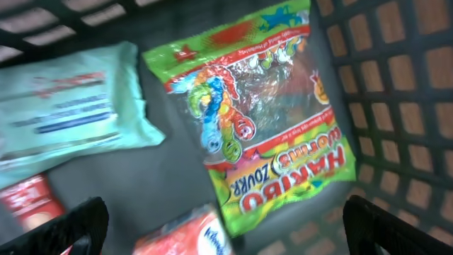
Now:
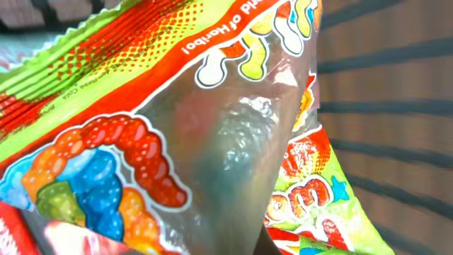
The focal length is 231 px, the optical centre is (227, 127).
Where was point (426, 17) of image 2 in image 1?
out of view
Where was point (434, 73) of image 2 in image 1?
out of view
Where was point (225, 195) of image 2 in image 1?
moved
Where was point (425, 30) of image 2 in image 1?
out of view
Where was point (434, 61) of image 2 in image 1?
out of view
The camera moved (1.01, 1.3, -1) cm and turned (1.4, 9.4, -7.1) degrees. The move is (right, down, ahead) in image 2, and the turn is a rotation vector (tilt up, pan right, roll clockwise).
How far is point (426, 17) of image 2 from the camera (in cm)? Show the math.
Same point in image 1: out of view, so can't triangulate
Depth ≈ 12.0 cm
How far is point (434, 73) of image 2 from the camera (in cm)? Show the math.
Same point in image 1: out of view, so can't triangulate
Depth ≈ 12.5 cm
